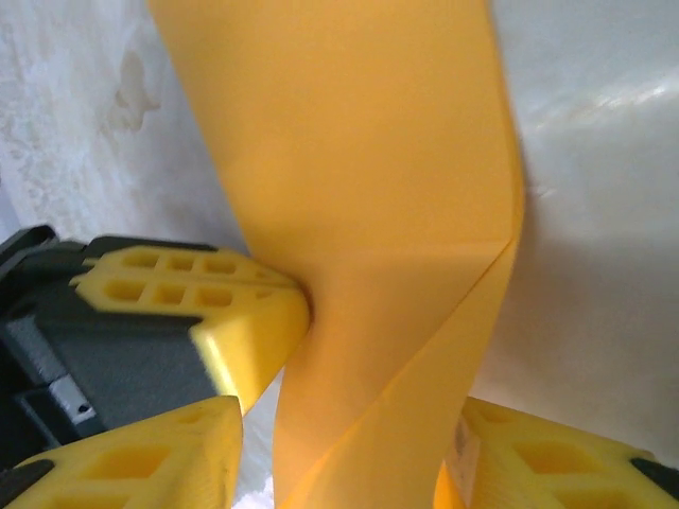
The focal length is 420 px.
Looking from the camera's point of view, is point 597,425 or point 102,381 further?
point 102,381

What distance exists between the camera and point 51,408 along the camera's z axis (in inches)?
4.33

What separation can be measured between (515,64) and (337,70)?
41 millimetres

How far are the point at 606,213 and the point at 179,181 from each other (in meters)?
0.155

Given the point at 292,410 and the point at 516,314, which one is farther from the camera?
the point at 292,410

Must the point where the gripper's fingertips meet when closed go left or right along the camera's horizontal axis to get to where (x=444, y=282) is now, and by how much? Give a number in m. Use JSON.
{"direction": "right", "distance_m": 0.023}

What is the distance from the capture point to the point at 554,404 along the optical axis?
86 millimetres

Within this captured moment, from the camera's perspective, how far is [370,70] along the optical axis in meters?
0.090

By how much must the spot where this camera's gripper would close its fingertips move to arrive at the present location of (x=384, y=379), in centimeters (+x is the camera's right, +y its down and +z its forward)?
(1.1, -0.3, 1.9)

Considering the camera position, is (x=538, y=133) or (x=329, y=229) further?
(x=329, y=229)

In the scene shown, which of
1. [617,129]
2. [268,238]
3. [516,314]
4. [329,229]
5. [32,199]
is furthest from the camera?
[32,199]

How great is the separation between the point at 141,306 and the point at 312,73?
73mm

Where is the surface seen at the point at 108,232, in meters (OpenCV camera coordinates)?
(-0.154, -0.017, 0.276)

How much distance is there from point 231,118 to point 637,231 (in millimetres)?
112

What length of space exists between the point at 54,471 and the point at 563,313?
8.9 cm

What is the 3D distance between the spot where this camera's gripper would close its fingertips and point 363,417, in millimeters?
26

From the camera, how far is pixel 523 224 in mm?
78

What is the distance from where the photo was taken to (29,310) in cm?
10.1

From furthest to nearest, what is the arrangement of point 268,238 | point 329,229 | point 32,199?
point 32,199, point 268,238, point 329,229

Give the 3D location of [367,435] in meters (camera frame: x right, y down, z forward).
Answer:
(0.007, 0.047, 0.111)

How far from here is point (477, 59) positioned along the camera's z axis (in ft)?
0.241

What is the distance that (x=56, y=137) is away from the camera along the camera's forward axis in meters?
0.287

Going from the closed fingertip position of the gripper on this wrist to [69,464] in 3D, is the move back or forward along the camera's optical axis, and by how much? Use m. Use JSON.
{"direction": "back", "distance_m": 0.031}

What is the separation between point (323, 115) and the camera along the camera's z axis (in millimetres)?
104

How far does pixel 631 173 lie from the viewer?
2.49 inches

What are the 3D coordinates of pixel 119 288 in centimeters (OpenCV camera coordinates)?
(-6.1, 0.8, 11.5)

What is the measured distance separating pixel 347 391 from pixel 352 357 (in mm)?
12
